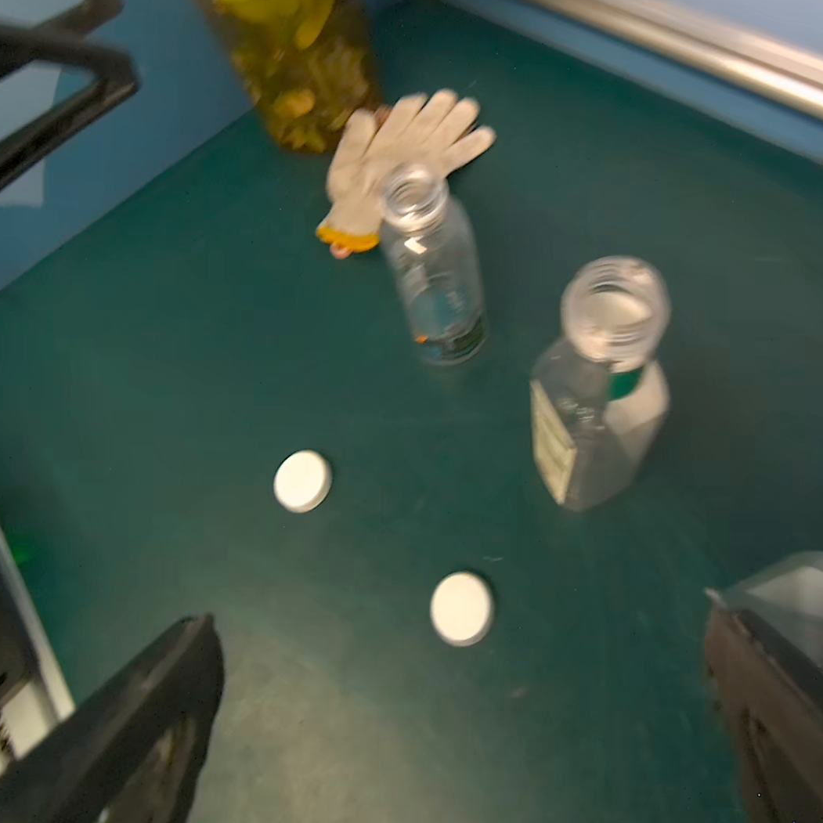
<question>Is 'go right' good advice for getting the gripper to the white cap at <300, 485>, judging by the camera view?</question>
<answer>no</answer>
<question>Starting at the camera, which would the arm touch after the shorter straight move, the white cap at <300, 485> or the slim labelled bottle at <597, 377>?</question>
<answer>the slim labelled bottle</answer>
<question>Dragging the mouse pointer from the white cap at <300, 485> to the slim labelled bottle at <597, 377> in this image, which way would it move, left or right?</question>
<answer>right</answer>
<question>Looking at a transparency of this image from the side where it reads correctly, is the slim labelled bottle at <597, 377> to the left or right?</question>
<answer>right</answer>
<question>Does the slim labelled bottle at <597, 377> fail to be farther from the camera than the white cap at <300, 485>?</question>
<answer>yes</answer>
